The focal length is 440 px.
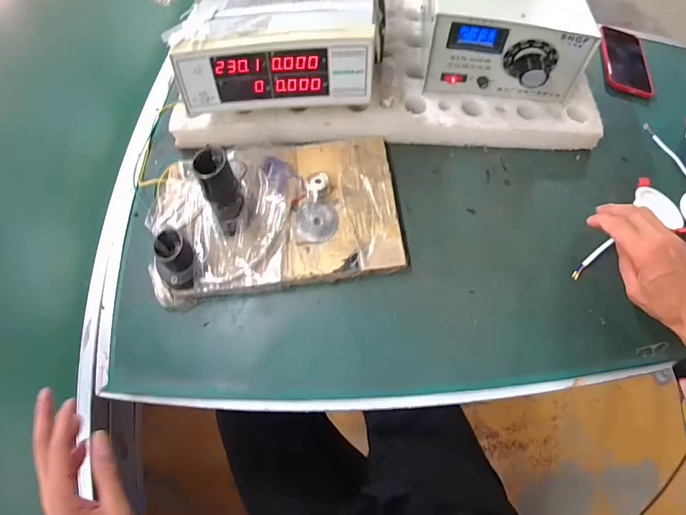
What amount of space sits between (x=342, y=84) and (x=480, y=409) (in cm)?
93.6

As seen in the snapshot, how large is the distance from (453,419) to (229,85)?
0.499 metres

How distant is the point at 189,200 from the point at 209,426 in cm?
31.6

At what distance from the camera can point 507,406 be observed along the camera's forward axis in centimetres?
108.1

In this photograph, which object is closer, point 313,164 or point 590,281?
point 590,281

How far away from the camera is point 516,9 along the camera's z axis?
1.280ft

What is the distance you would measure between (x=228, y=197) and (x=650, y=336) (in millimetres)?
478

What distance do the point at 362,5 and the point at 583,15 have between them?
0.250 m

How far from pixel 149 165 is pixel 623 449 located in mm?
1314

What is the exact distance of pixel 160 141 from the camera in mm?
553

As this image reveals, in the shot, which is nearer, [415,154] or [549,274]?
[549,274]

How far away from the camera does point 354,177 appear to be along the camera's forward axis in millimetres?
486

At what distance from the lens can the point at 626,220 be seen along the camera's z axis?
0.358 metres

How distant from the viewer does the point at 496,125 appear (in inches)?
18.77

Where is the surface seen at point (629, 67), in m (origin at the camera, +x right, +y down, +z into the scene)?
(0.438, -0.307, 0.542)

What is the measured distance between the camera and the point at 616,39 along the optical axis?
0.578 m

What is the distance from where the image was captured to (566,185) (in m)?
0.481

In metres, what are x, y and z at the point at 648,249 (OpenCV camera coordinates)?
(0.276, -0.004, 0.333)

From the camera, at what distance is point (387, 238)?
0.455 metres

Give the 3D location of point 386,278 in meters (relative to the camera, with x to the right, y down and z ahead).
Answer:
(0.045, 0.022, 0.457)
